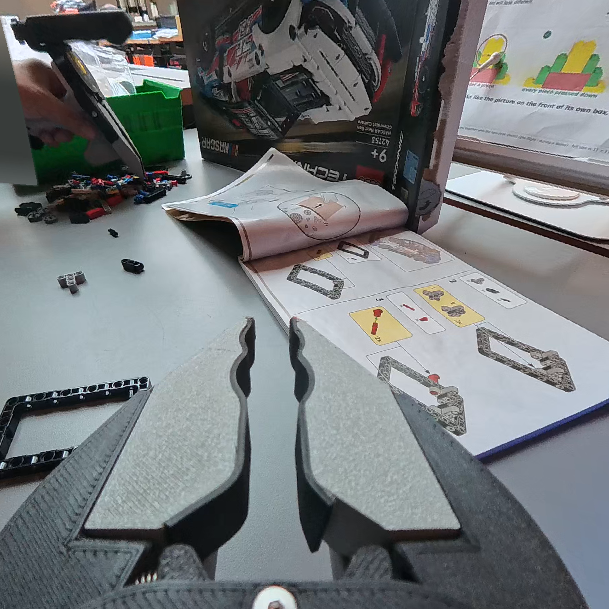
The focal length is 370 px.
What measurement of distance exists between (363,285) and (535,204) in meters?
0.305

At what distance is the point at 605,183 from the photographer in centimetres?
37.4

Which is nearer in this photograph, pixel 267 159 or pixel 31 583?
pixel 31 583

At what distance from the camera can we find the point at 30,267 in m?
0.366

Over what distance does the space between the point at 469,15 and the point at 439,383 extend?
0.282 meters

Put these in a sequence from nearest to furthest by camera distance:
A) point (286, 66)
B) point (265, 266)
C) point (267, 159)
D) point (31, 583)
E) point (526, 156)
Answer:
point (31, 583), point (265, 266), point (526, 156), point (286, 66), point (267, 159)

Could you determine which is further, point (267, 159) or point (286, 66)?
point (267, 159)

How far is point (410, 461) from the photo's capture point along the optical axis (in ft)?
0.245

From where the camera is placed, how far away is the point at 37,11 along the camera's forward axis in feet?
16.910

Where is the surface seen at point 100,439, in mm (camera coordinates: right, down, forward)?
(-45, 30, 74)

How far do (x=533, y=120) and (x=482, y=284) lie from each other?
200 millimetres

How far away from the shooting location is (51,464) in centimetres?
17.8

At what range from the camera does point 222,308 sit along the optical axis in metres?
0.313

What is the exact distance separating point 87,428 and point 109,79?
76.8cm

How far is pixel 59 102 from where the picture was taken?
46.8 cm

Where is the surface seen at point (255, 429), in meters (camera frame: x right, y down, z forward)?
(-0.030, 0.076, 0.209)

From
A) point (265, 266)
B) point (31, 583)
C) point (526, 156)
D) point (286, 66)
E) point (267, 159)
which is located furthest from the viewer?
point (267, 159)

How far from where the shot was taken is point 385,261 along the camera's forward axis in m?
0.375

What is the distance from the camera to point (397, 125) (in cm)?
43.5

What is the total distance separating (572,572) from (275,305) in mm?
236

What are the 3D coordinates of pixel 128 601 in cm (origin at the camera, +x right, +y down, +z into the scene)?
(-2.4, 4.1, 4.3)

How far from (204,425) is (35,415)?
7.90 inches
